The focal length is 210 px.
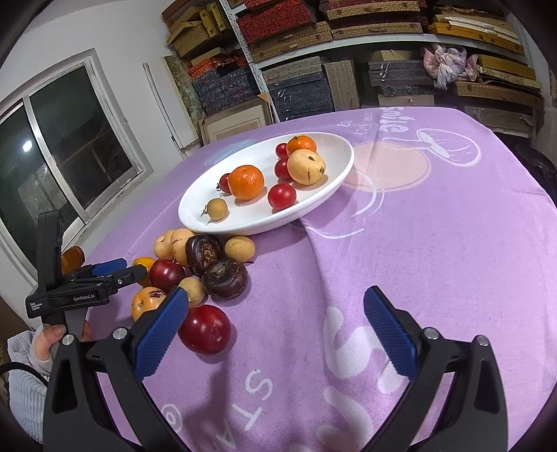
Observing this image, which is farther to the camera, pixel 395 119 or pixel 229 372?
pixel 395 119

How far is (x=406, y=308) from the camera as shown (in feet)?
0.404

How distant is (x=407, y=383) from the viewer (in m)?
0.085

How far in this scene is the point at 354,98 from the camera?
3.513 feet

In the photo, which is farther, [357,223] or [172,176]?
[172,176]

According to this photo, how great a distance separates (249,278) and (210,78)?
1.760 m

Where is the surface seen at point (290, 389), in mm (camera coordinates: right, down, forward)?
(10, 104, 110)

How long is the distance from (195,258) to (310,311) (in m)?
0.115

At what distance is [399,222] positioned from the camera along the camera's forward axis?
0.182 metres

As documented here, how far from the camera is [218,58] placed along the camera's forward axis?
1303 millimetres

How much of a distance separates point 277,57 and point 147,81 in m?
0.985

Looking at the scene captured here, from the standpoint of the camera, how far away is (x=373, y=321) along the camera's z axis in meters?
0.090

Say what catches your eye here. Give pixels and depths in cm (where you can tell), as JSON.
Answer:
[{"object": "white oval plate", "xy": [244, 228], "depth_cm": 19.5}, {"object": "pale yellow fruit", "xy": [305, 166], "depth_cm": 24.1}, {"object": "window", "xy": [70, 139]}]

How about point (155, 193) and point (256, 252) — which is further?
point (155, 193)

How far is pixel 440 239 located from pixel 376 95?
1.337 m

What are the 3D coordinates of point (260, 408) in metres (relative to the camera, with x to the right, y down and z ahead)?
(-0.010, 0.119, 0.104)

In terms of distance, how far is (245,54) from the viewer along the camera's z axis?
105.6 cm

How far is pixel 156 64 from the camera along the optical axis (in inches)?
42.81
